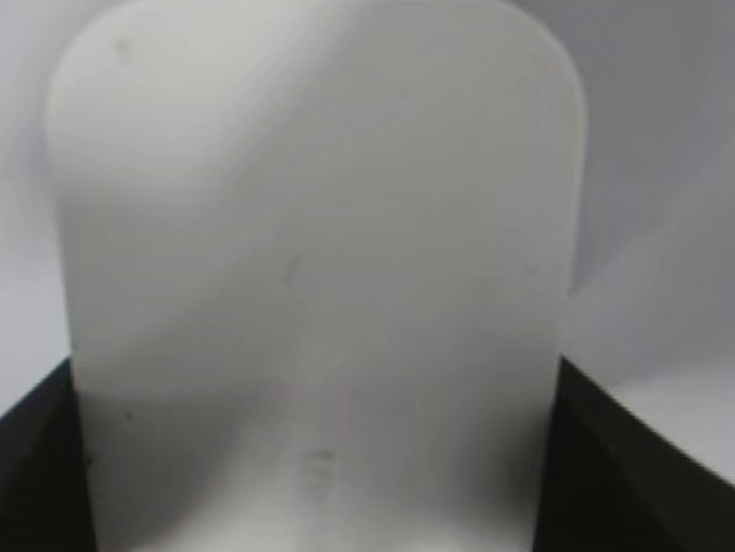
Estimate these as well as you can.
Input: Could you estimate how far the point at (255, 487) is from the camera?
[1] 61 millimeters
[2] 105 millimeters
Output: 2
Input: Could you estimate how far the eraser at (315, 244) is from the camera?
[1] 192 millimeters
[2] 93 millimeters
[3] 134 millimeters
Output: 2
Input: Could you estimate how far the point at (648, 81) is from the camera?
[1] 121 millimeters
[2] 180 millimeters
Output: 1
Input: Could you estimate how far the point at (394, 211) is from the camera?
[1] 93 millimeters
[2] 188 millimeters
[3] 132 millimeters
Output: 1
Input: Could you estimate how far the point at (321, 81) is from the camera?
[1] 332 millimeters
[2] 87 millimeters
[3] 45 millimeters
[4] 170 millimeters
Output: 2
Input: Could you estimate how far the point at (255, 413) is from the camera?
[1] 101 millimeters
[2] 219 millimeters
Output: 1
Input: Report the point-to-point distance between the point at (19, 418) and the eraser at (315, 244).
[1] 26 millimeters
[2] 65 millimeters
[3] 41 millimeters
[4] 103 millimeters
Output: 3
Input: Guess how far the point at (75, 155) is from the lens.
[1] 56 millimeters
[2] 89 millimeters
Output: 2
